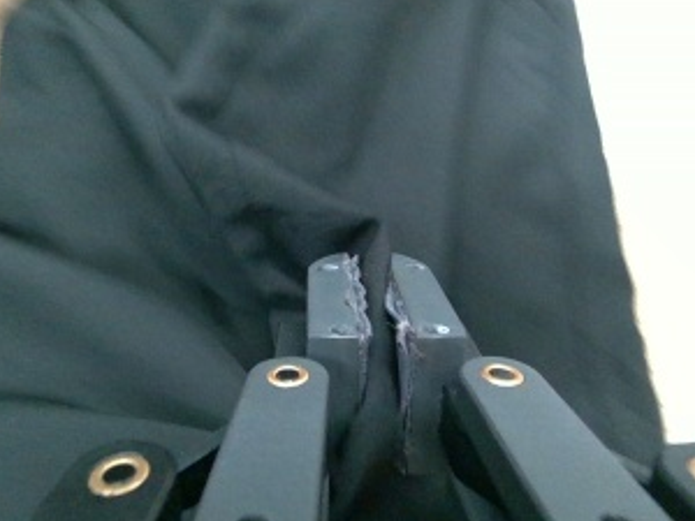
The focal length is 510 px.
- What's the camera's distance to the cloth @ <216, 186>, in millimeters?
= 142
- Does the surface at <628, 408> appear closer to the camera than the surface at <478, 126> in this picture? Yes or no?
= Yes.
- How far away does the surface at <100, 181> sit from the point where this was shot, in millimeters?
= 156
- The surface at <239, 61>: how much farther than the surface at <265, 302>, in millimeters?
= 45
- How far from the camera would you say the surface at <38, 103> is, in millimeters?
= 176
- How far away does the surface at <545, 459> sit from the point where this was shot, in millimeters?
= 55
